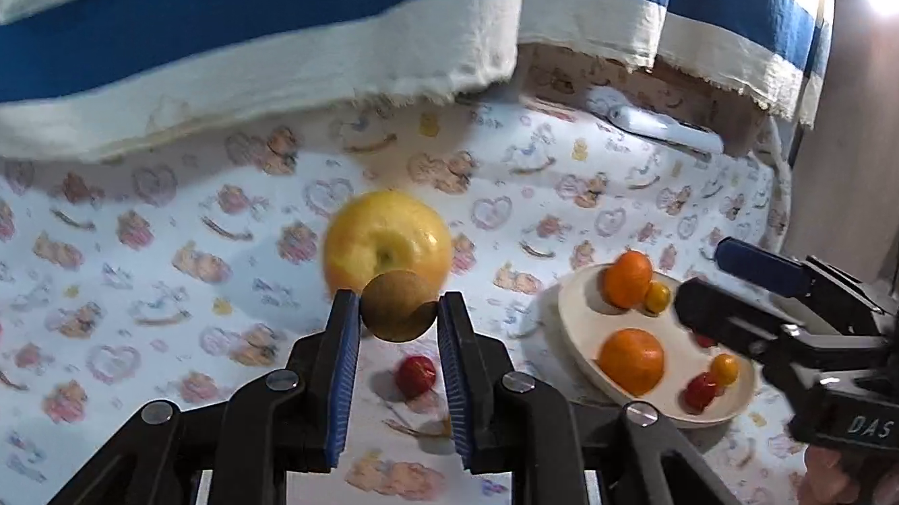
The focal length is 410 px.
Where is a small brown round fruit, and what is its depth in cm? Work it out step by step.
Pixel: (397, 310)
Edges: (371, 280), (423, 332)
Apparent span = √((423 − 371)² + (332 − 280)²) = 74 px
True span ≈ 2.3 cm
Distance from the camera = focal length × true span / apparent span = 410 × 2.3 / 74 = 12.7 cm
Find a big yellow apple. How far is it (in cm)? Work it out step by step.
Pixel: (382, 230)
Edges: (325, 239), (451, 245)
Apparent span = √((451 − 325)² + (245 − 239)²) = 126 px
True span ≈ 8.4 cm
Distance from the camera = focal length × true span / apparent span = 410 × 8.4 / 126 = 27.3 cm
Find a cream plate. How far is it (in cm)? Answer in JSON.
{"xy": [588, 318], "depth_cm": 30.6}
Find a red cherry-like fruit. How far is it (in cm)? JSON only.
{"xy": [416, 374], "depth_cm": 22.3}
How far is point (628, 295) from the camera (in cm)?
31.0
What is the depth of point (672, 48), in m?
0.33
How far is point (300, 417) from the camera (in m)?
0.07
